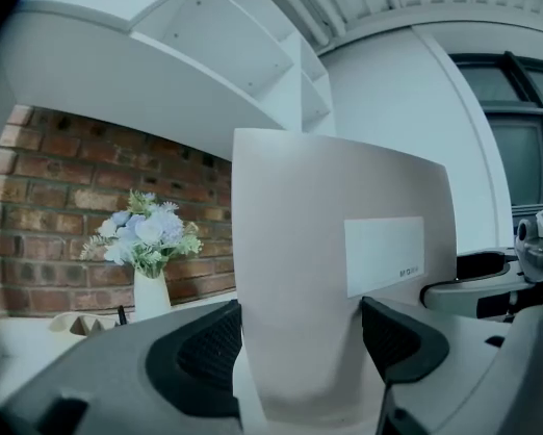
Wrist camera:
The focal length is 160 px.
Estimate how far the box near (327, 267) lies from point (284, 276) in the physical scene. (Unit: m) Tell me briefly. -> The distance is about 0.024 meters.
Looking at this photo, what's the depth of point (322, 215) in m? Tell me briefly. -> Close to 0.084 meters.
I need to know which is nearer the camera, point (226, 170) or point (284, 276). Tell me briefly. -> That would be point (284, 276).
How far does the camera sit from the box near (327, 267) in m? Tell me briefly. -> Close to 0.081 meters.
need distance point (395, 236) to point (395, 211)
(Unit: m) Tell me briefly. -> It's about 0.017 meters.
Point (395, 211): more than 0.03 meters from the lens or not? Reply YES or NO. -> YES.
